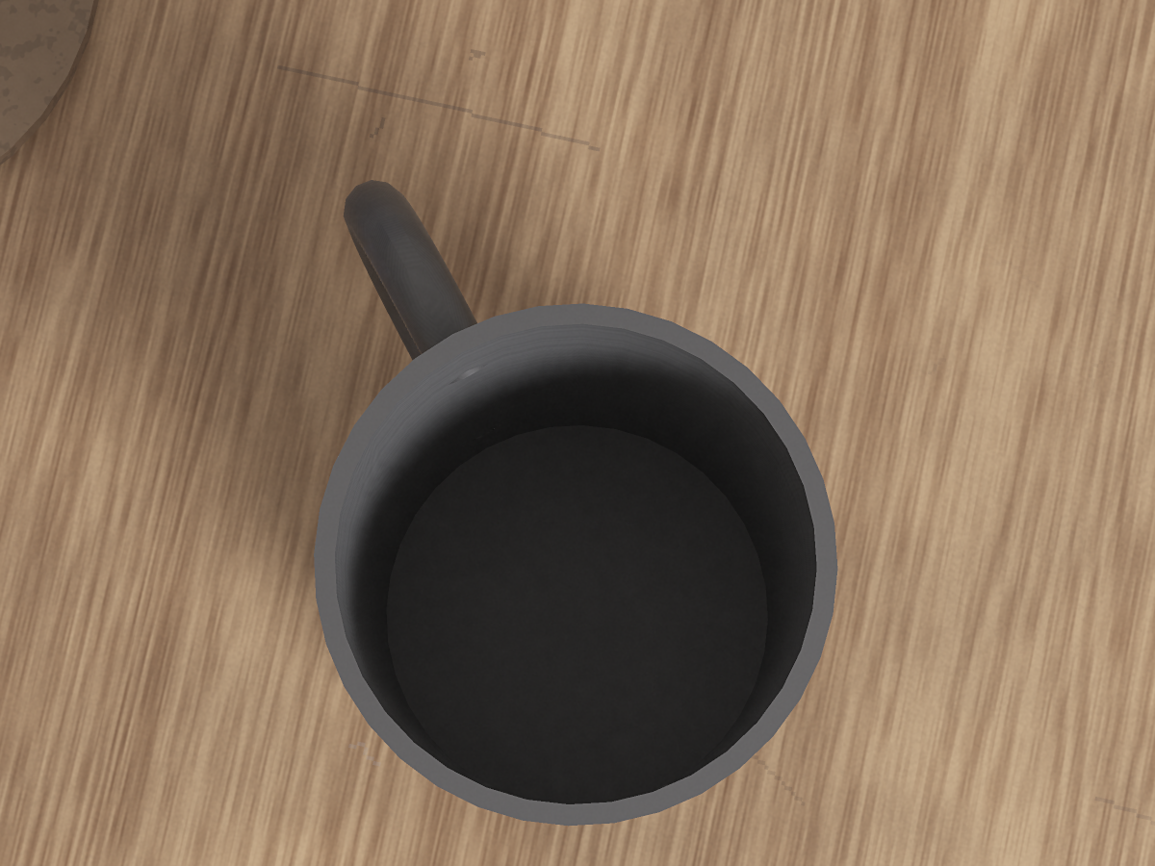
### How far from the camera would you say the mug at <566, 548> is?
around 50.9 cm

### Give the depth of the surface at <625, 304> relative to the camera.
around 52.0 cm

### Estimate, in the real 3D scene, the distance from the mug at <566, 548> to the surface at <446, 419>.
around 6.4 cm

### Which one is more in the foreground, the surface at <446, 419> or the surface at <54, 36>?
the surface at <446, 419>

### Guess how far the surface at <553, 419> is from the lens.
around 50.2 cm

